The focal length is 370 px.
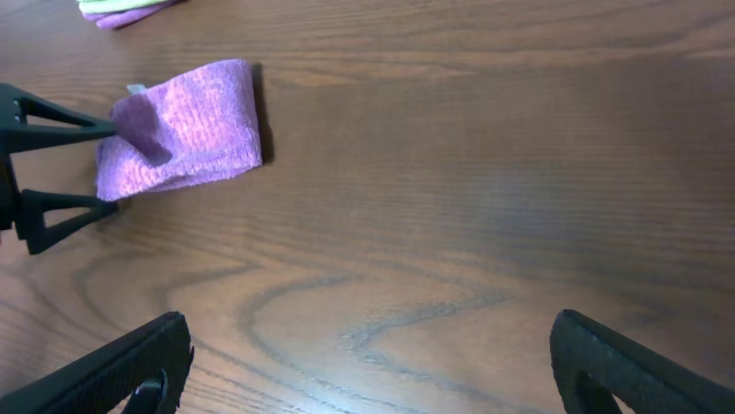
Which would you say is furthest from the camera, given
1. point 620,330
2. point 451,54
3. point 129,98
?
point 129,98

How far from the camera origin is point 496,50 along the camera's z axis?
0.31 m

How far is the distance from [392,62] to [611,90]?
0.18 meters

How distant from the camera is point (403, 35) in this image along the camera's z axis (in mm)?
350

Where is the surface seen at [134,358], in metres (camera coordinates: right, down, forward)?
(-0.048, 0.032, 0.077)

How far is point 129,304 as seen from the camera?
343 millimetres

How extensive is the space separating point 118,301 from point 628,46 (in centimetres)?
48.3

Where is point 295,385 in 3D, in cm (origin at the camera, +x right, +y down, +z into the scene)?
(-4.9, 12.9, 26.7)

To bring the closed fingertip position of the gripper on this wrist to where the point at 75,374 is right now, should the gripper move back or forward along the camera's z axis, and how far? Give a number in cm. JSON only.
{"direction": "back", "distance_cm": 2.9}

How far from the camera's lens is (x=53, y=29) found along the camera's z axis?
1.948ft

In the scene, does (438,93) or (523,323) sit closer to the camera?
(523,323)

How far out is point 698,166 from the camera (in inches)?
9.19

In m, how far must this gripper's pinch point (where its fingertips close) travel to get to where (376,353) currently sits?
0.17

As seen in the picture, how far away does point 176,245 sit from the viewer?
34.9cm

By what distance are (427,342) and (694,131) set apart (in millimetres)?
223

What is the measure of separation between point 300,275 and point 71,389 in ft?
0.77

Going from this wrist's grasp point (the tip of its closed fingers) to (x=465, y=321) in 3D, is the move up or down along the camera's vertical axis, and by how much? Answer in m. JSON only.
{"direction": "down", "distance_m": 0.041}

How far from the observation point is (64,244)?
400 mm

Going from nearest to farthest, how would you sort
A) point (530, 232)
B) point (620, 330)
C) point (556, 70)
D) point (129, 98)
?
point (620, 330), point (530, 232), point (556, 70), point (129, 98)

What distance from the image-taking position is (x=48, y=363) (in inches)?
13.72

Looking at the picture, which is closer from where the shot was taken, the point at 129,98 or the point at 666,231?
the point at 666,231

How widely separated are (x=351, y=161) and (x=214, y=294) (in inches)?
6.42

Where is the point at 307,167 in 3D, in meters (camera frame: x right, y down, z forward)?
(-0.051, -0.034, 0.331)

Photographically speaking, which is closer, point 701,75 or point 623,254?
point 623,254

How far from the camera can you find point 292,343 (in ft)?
0.92

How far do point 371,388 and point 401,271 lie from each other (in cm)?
8.1

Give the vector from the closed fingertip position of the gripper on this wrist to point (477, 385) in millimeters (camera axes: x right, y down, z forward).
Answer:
(70, 77, 136)
